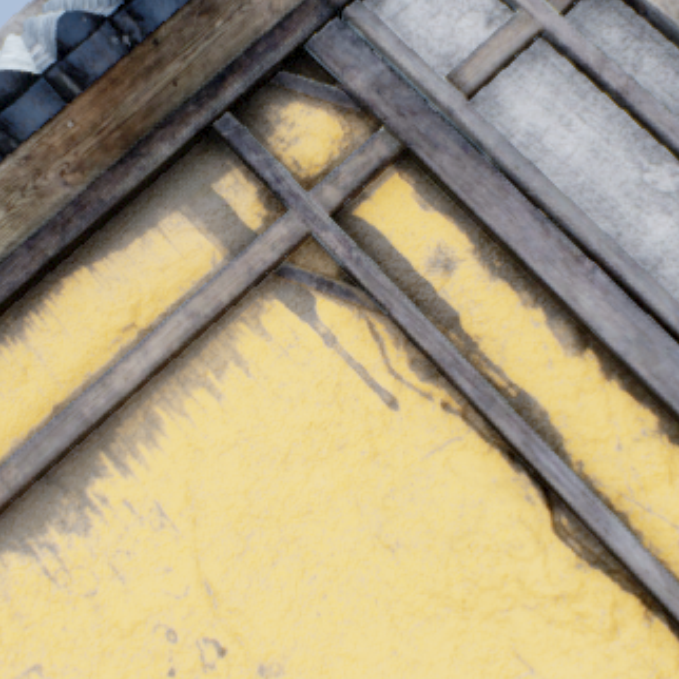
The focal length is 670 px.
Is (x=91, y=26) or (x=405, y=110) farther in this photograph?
(x=405, y=110)

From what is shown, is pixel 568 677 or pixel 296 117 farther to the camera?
pixel 296 117

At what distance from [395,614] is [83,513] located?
2.94ft

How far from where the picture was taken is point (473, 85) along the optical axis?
1.96 m

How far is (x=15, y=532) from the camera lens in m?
1.90

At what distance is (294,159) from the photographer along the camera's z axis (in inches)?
78.0

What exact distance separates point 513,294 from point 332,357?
0.54 m

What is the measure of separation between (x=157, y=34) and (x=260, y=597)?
57.6 inches

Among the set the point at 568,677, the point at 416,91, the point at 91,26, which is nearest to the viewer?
the point at 91,26

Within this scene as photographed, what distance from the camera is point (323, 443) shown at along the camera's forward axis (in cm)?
190

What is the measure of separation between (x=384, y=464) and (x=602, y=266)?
82 cm

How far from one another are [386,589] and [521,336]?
773 mm

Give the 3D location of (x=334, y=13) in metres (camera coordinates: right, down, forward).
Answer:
(-0.02, -0.99, 1.97)

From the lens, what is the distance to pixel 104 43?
55.3 inches

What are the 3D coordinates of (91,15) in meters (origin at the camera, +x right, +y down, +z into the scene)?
(-0.53, -0.69, 1.36)

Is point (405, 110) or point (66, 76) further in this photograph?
point (405, 110)

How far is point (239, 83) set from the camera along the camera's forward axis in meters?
1.96

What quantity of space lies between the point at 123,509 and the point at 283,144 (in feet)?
3.78

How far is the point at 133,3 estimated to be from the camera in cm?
139

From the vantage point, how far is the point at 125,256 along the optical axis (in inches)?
77.3

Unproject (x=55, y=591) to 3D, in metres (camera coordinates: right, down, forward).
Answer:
(-0.79, 0.69, 1.88)

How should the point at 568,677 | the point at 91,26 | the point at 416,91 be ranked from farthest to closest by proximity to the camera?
the point at 416,91
the point at 568,677
the point at 91,26

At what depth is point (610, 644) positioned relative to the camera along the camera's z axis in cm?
184
